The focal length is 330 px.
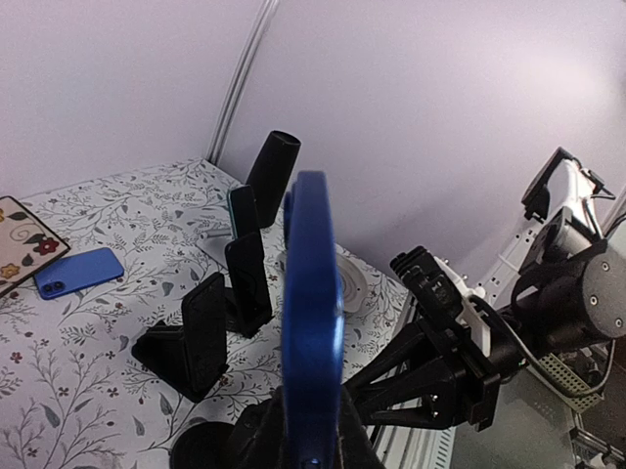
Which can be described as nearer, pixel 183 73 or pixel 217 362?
pixel 217 362

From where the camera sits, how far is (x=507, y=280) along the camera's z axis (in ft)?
1.610

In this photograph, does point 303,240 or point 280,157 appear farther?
point 280,157

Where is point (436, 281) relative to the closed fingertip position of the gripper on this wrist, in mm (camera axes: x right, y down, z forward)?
(73, -22, 88)

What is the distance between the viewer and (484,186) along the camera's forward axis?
697mm

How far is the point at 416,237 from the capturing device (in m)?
0.806

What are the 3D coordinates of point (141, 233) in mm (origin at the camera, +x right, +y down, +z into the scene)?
(-317, 6, 574)

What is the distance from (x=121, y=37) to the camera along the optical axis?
0.502 m

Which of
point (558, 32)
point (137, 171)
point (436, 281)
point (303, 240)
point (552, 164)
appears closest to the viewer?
point (303, 240)

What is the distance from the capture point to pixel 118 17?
0.466m

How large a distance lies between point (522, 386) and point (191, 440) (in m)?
0.739

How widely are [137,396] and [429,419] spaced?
0.323m

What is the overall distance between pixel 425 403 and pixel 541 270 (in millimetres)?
145

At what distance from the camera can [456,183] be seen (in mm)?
726

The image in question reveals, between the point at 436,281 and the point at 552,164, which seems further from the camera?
the point at 552,164

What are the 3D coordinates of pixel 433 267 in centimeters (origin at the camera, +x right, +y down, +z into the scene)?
(7.2, 2.2, 18.4)

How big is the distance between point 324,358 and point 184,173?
2.860 ft

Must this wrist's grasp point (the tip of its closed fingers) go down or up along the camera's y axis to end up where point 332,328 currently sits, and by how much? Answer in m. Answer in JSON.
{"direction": "up", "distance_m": 0.037}

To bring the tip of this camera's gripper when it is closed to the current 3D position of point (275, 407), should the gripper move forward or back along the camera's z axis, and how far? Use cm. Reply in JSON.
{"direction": "back", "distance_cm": 1.7}

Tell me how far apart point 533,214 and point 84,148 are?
0.851 metres

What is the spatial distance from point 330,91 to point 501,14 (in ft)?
1.528

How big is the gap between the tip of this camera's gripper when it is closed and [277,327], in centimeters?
45.2

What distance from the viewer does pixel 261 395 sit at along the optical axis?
410 mm

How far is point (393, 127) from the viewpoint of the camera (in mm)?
752

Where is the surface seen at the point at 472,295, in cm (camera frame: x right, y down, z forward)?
(10.2, 4.1, 18.9)

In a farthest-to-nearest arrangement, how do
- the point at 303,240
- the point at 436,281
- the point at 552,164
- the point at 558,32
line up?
1. the point at 558,32
2. the point at 552,164
3. the point at 436,281
4. the point at 303,240

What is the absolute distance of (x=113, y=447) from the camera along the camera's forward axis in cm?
26.3
